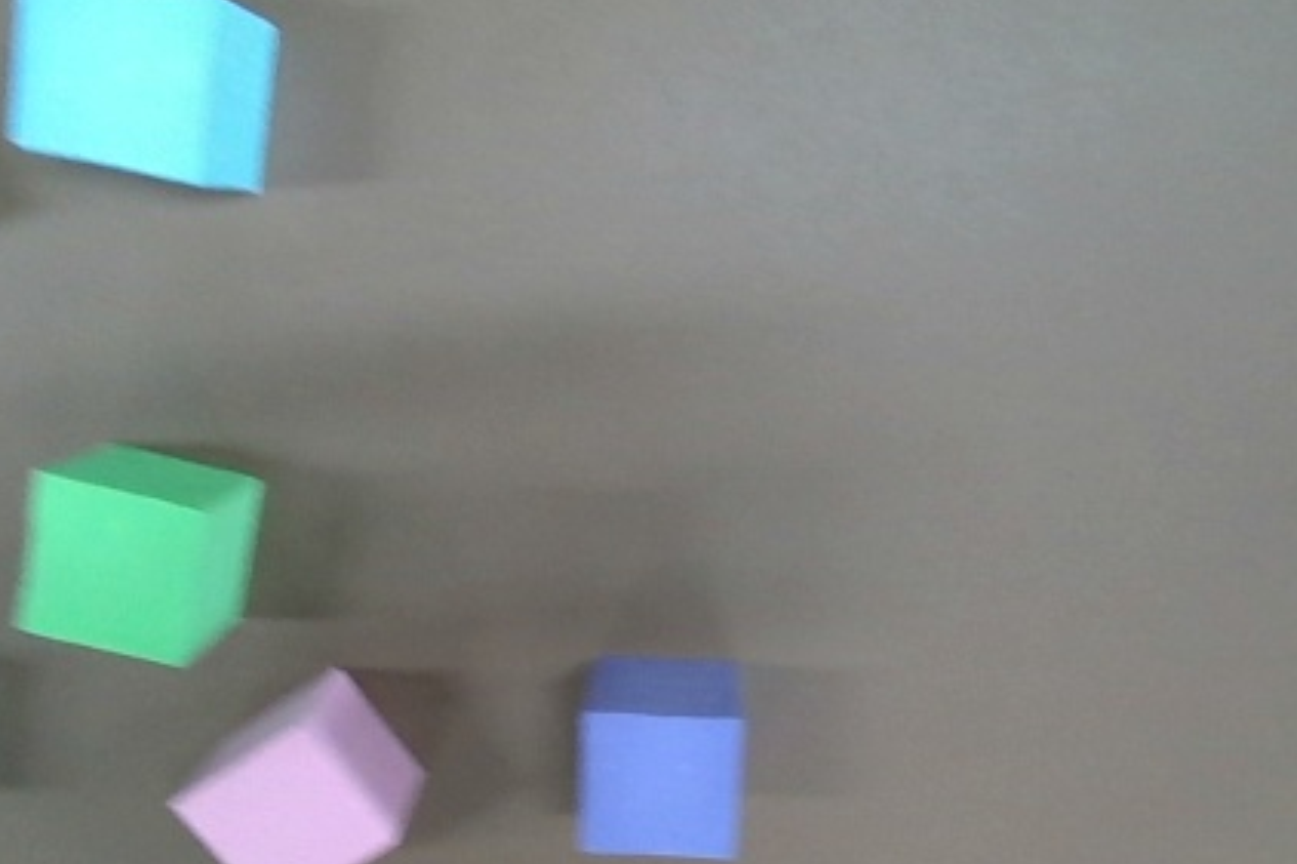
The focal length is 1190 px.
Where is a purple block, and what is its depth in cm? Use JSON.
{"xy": [299, 800], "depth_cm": 45.1}
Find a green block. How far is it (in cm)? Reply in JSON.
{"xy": [136, 536], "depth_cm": 42.3}
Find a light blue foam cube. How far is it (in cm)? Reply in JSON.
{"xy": [142, 75], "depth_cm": 38.1}
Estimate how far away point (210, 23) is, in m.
0.378
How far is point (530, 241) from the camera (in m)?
0.454
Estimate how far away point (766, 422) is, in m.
0.476
